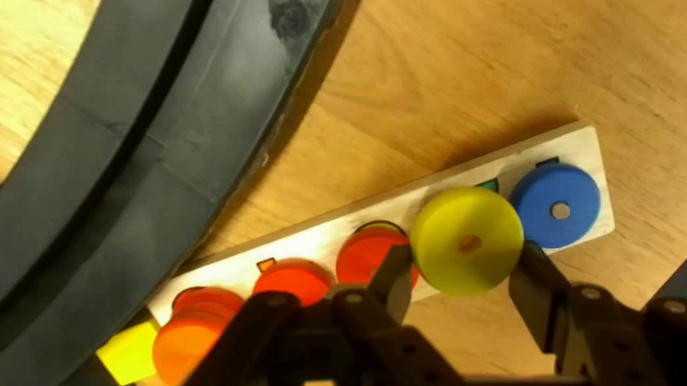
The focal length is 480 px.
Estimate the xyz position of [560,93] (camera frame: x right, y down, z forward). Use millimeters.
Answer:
(94, -43, 204)

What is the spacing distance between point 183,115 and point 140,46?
2.5 centimetres

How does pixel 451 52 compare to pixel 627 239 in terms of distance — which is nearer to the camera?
pixel 451 52

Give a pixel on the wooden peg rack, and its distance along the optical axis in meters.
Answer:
[320,245], 0.217 meters

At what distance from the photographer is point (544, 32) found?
0.20m

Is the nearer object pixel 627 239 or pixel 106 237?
pixel 106 237

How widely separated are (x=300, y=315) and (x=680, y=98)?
195 millimetres

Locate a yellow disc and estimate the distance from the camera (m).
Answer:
[451, 238], 0.149 m

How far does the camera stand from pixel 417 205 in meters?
0.21

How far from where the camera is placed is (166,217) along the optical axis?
0.577 feet

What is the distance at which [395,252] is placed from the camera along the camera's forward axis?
0.512ft

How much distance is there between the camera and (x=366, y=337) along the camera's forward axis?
0.355 feet

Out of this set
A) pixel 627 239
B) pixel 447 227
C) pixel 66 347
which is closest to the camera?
pixel 447 227

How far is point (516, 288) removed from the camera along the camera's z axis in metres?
0.16

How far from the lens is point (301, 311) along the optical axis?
0.12m

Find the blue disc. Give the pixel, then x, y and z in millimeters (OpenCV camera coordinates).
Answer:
(545,199), at (84, 3, 195)

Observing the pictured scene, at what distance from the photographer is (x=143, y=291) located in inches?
7.29

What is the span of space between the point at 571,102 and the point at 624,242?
0.259ft

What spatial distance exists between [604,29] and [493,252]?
11.5 cm

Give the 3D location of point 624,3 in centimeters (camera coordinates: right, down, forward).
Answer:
(11.4, -7.7, 19.1)
